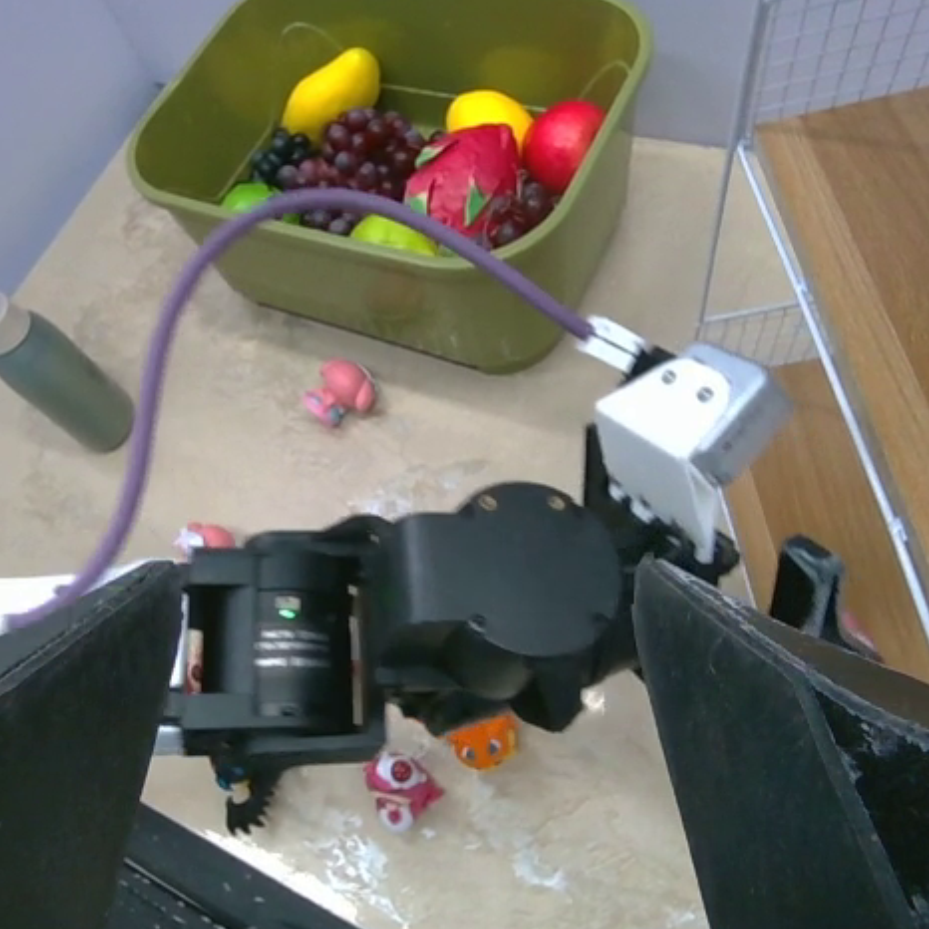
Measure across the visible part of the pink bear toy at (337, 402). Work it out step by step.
Physical size: about 5.5 cm
Endpoints: (325, 423), (360, 367)
Apparent size = sqrt((360 - 325)^2 + (423 - 367)^2) = 66 px
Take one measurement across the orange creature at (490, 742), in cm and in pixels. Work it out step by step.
Physical size: about 4.1 cm
Endpoints: (457, 754), (517, 733)
Apparent size = sqrt((517 - 457)^2 + (754 - 733)^2) = 64 px
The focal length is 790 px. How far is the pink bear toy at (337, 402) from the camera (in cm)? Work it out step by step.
Depth = focal length * physical size / apparent size = 790 * 5.5 / 66 = 65.8 cm
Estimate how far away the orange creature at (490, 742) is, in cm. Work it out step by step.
Depth = focal length * physical size / apparent size = 790 * 4.1 / 64 = 50.6 cm
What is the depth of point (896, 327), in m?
0.322
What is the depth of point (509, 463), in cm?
62.0
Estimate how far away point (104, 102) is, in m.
0.919
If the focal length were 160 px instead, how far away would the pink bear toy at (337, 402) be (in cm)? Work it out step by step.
Depth = focal length * physical size / apparent size = 160 * 5.5 / 66 = 13.3 cm
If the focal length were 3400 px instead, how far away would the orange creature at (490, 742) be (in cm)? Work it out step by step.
Depth = focal length * physical size / apparent size = 3400 * 4.1 / 64 = 217.8 cm
